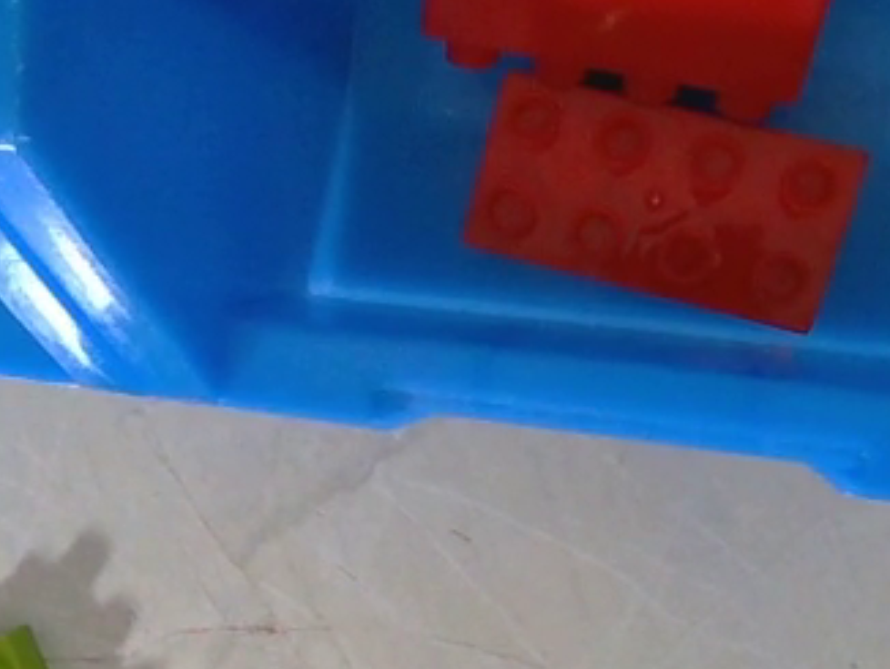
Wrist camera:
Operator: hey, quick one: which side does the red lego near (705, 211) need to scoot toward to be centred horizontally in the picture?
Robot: Left
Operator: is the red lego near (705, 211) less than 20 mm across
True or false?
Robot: False
